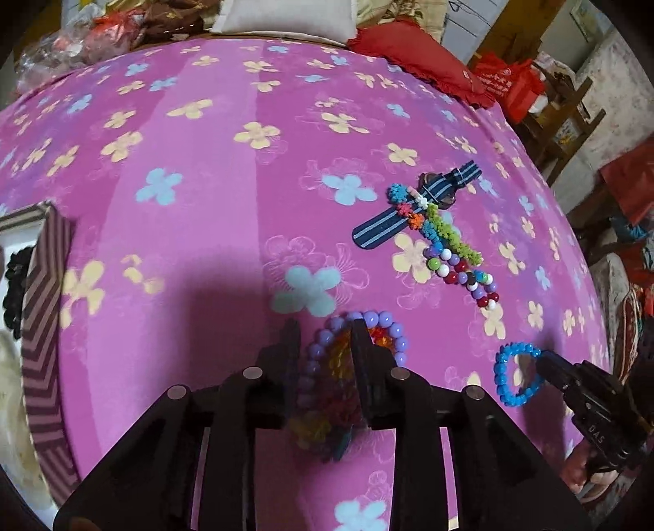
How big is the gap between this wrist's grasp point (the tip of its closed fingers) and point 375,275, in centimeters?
5.8

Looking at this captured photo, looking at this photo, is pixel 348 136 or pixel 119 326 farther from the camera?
pixel 348 136

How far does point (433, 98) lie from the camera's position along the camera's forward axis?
0.382 metres

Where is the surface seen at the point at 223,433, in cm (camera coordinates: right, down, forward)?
(-2.6, 4.3, 5.1)

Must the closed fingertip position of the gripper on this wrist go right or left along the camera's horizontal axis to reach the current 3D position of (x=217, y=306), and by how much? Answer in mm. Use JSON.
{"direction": "left", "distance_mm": 58}

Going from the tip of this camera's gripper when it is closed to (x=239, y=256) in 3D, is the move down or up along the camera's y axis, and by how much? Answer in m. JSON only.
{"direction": "up", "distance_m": 0.041}

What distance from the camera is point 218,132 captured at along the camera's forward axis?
185mm

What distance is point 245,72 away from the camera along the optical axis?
0.245 m

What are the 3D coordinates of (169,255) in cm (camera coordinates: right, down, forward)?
(-9.3, -0.8, 13.2)

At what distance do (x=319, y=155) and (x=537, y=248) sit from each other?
322 mm

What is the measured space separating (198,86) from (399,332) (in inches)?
12.77

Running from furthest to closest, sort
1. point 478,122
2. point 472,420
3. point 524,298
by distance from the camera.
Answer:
point 478,122 → point 524,298 → point 472,420

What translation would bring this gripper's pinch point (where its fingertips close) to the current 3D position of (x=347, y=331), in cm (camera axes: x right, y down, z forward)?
(1.4, 0.2, 1.1)

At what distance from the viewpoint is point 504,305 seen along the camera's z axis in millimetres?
193

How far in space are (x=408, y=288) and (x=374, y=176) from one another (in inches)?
4.13

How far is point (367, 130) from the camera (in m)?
0.242

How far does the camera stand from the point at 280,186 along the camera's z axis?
0.577 feet

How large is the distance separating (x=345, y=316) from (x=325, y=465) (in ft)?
0.294

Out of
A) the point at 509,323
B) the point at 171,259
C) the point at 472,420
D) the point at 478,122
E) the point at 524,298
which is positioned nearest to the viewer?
the point at 472,420

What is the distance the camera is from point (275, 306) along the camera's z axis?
13.9 centimetres

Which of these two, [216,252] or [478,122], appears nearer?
[216,252]

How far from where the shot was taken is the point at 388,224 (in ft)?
0.609

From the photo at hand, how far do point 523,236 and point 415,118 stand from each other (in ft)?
0.734

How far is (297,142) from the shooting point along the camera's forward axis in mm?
203

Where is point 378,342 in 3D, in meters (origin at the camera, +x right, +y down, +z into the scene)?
(0.032, 0.045, 0.142)

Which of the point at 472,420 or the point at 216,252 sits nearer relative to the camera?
the point at 472,420

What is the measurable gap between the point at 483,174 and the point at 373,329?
29.7cm
